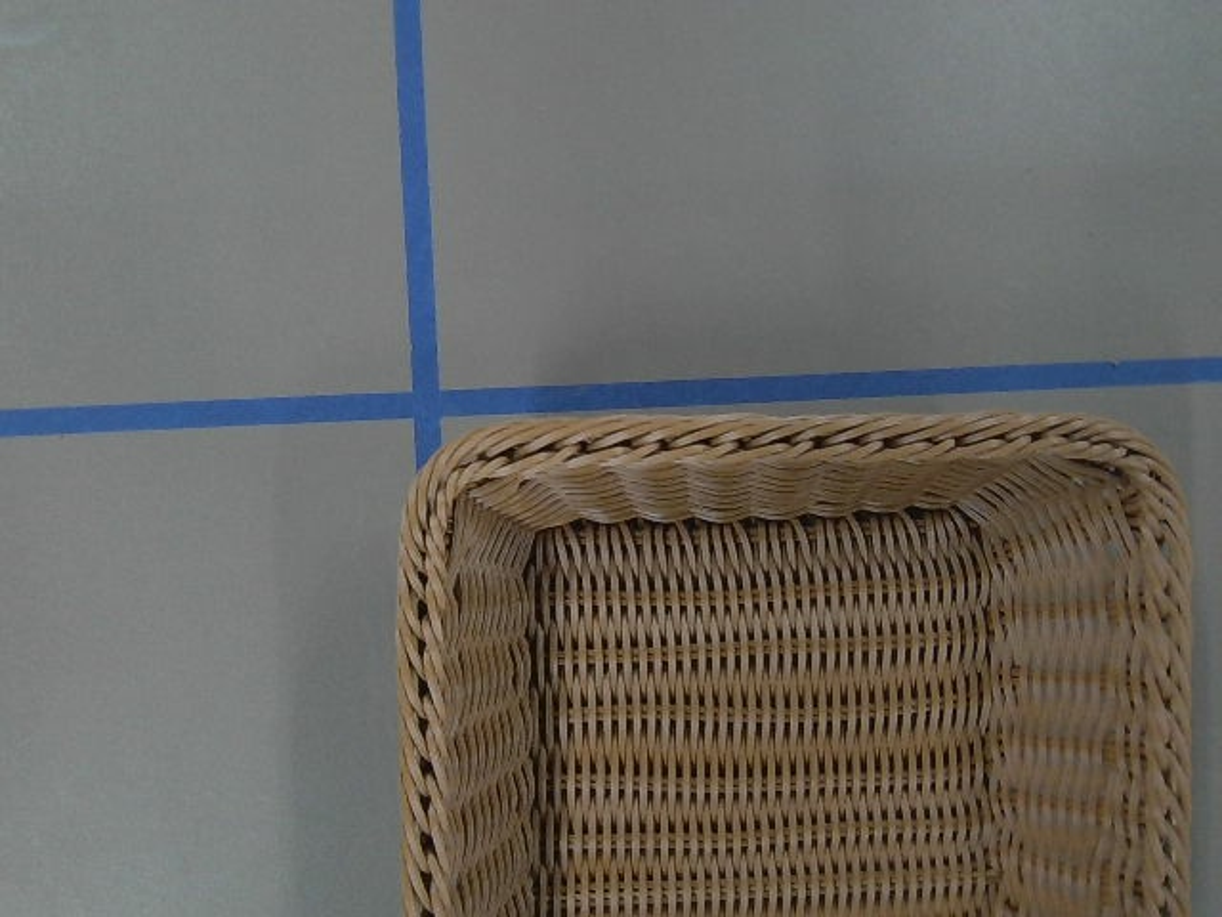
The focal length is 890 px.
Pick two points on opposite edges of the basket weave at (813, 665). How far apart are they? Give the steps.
Real size ≈ 24.6 cm
Edges: (400, 665), (1186, 665)
Size in the image = 1186 - 400 = 786 px
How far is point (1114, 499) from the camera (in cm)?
28.6
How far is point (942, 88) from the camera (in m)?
0.346
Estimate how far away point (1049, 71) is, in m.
0.348
